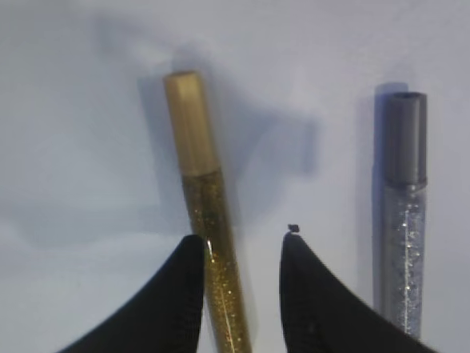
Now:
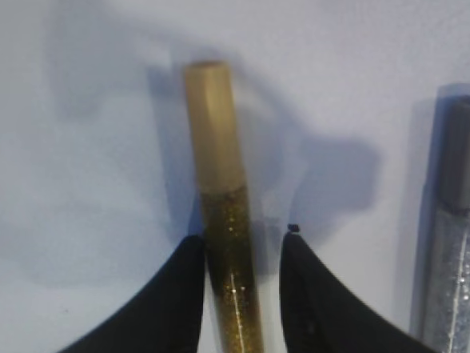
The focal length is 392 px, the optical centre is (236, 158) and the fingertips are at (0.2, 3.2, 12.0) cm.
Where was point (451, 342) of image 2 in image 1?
[406, 301]
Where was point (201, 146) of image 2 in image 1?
[182, 140]
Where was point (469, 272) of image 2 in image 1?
[414, 237]
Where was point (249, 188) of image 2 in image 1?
[223, 170]
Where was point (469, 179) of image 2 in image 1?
[405, 158]
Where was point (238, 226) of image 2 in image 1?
[213, 203]
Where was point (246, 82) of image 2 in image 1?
[216, 86]
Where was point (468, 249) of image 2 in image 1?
[411, 217]
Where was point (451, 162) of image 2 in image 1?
[390, 145]
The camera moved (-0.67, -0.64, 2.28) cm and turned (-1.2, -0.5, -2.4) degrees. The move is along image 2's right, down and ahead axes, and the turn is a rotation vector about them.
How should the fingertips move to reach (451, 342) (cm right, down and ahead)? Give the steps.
In image 1: (406, 301)
Lens distortion: small
Without the rotation = (406, 301) rotated by (1.2, 0.5, 2.4) degrees = (403, 299)
Disparity in x = 403 - 451 = -48 px
Pixels from centre = 403 - 236 = 167 px
Depth = (focal length · move right - pixels from centre · move ahead) / disparity = (392 · (-0.67) - 167 · 2.28) / (-48) = (-262.64 - 380.76) / (-48) = -643.4 / (-48) = 13.4 cm
Right of the camera = (x - centre x) · depth / focal length = (451 - 236) · 13.4 / 392 = 7.3 cm
Down from the camera = (y - centre y) · depth / focal length = (342 - 158) · 13.4 / 392 = 6.3 cm
Offset = (right, down, depth) - fingertips = (7.3, 6.3, 13.4) - (0.2, 3.2, 12.0) = (7.1, 3.1, 1.4) cm
Would the fingertips close on that exact spot? no
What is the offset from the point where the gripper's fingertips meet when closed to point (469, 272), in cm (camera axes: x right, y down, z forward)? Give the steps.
In image 1: (414, 237)
Lens distortion: small
Without the rotation = (414, 237) rotated by (1.2, 0.5, 2.4) degrees = (414, 236)
Disparity in x = 414 - 469 = -55 px
Pixels from centre = 414 - 236 = 178 px
Depth = (focal length · move right - pixels from centre · move ahead) / disparity = (392 · (-0.67) - 178 · 2.28) / (-55) = (-262.64 - 405.84) / (-55) = -668.48 / (-55) = 12.2 cm
Right of the camera = (x - centre x) · depth / focal length = (469 - 236) · 12.2 / 392 = 7.3 cm
Down from the camera = (y - centre y) · depth / focal length = (272 - 158) · 12.2 / 392 = 3.5 cm
Offset = (right, down, depth) - fingertips = (7.3, 3.5, 12.2) - (0.2, 3.2, 12.0) = (7.1, 0.3, 0.2) cm
Would the fingertips close on that exact spot? no
